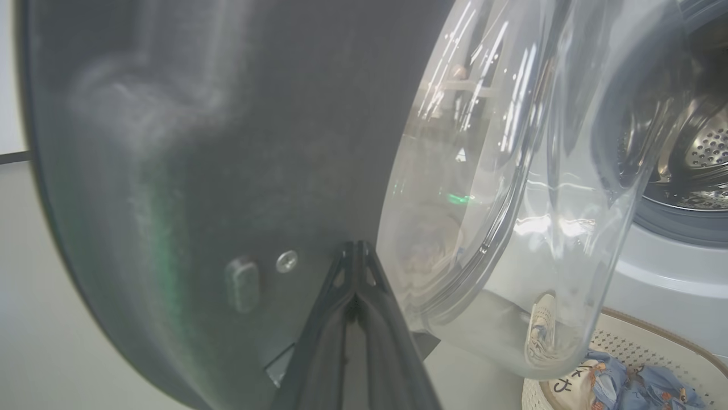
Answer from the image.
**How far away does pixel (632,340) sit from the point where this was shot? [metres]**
about 0.484 m

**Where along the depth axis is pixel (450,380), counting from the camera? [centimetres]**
about 53.7 cm

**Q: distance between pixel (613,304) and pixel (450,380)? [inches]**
about 12.7 in

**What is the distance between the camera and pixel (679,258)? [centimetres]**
about 40.4 cm

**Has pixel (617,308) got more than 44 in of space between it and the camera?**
no

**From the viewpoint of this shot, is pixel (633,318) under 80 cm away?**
yes

